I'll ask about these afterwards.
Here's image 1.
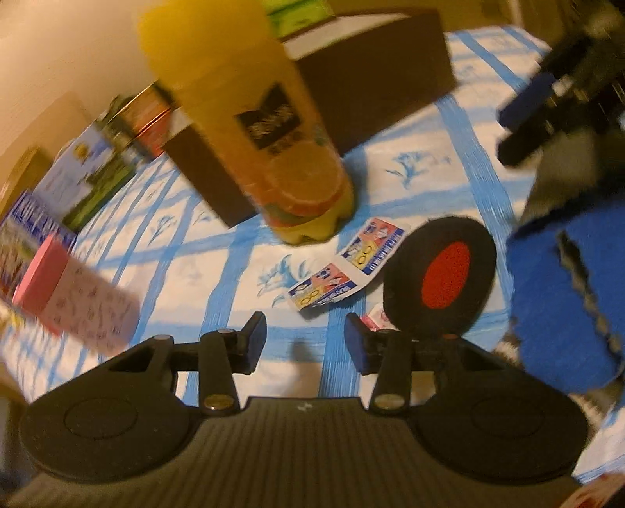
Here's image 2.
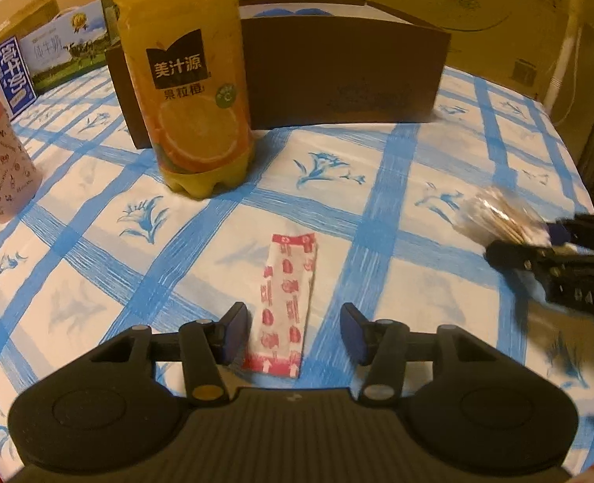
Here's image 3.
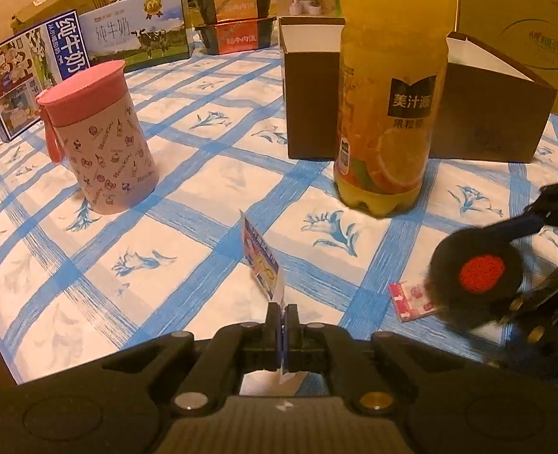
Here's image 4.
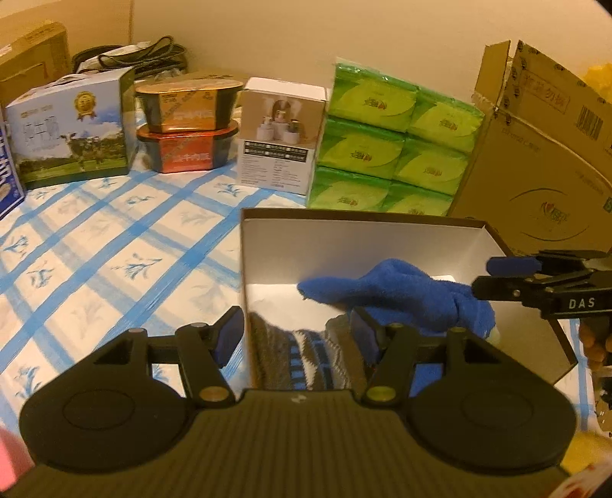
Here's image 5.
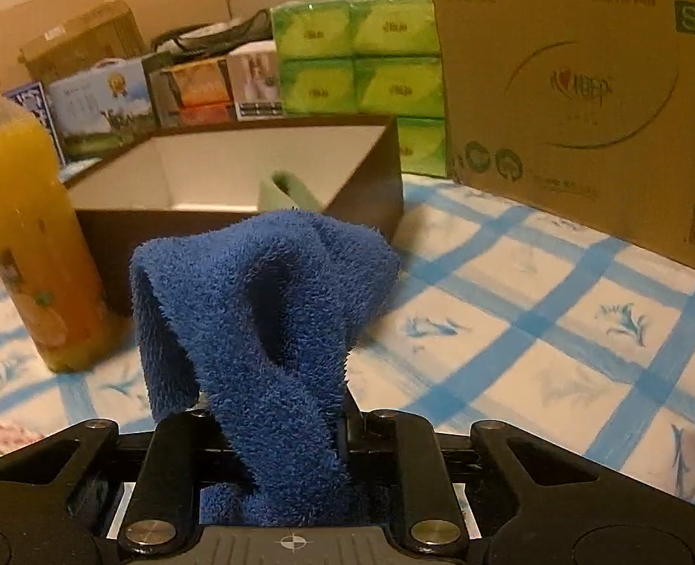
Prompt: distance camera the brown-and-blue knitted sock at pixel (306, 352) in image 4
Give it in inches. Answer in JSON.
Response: {"estimate_in": 10.1}

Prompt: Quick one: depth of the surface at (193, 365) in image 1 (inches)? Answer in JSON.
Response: {"estimate_in": 3.5}

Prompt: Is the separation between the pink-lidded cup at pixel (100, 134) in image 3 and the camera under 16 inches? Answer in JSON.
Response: {"estimate": true}

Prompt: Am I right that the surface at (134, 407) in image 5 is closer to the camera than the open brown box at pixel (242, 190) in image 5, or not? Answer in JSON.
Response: {"estimate": true}

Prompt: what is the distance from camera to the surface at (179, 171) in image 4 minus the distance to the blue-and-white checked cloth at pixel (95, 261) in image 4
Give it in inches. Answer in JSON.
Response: {"estimate_in": 7.6}

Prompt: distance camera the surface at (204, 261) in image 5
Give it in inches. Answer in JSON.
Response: {"estimate_in": 3.8}

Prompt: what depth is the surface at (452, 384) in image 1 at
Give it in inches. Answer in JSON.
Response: {"estimate_in": 2.4}

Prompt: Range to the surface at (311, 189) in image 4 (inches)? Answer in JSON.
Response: {"estimate_in": 18.5}

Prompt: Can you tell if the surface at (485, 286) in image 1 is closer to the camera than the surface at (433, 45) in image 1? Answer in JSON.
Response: {"estimate": true}

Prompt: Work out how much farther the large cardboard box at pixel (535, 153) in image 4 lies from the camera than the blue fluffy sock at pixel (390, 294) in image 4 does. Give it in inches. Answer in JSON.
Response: {"estimate_in": 2.6}

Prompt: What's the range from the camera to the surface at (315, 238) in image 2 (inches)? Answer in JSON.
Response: {"estimate_in": 7.8}

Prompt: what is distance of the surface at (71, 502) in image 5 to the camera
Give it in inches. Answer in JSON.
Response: {"estimate_in": 2.5}

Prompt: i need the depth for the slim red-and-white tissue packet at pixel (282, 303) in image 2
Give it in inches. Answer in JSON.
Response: {"estimate_in": 6.7}

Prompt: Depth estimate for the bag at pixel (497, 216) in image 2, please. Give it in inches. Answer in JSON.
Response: {"estimate_in": 7.0}

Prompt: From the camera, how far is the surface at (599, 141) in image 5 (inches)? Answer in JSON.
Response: {"estimate_in": 16.8}

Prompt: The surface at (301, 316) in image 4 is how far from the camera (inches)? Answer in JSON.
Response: {"estimate_in": 12.9}

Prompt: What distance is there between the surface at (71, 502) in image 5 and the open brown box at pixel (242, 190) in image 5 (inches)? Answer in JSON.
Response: {"estimate_in": 22.7}

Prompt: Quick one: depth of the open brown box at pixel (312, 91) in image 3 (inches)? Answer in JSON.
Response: {"estimate_in": 10.9}

